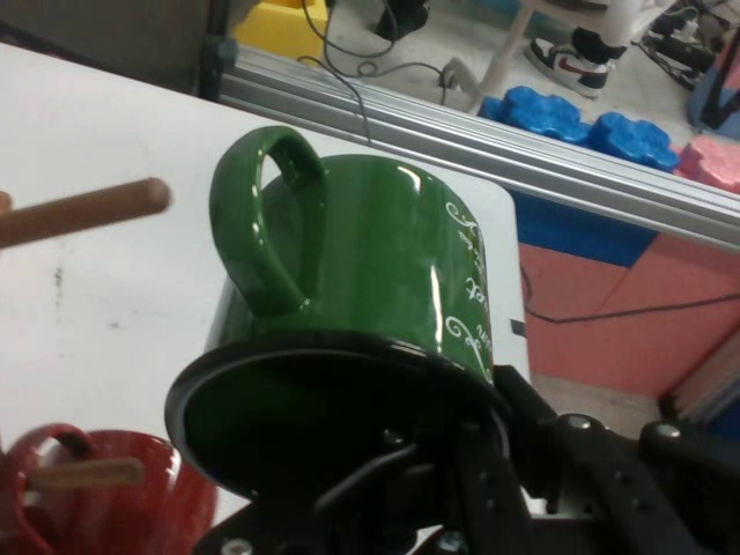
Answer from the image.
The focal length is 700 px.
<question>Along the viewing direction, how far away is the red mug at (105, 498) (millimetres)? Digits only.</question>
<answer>300</answer>
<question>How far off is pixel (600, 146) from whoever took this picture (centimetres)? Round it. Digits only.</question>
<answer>110</answer>
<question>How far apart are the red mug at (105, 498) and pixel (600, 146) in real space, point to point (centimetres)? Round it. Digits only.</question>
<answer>98</answer>
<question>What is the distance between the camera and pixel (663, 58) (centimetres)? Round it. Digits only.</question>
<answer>302</answer>
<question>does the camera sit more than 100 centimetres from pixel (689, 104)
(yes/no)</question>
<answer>Yes</answer>
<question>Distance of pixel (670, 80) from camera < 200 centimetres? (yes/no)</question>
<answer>No</answer>
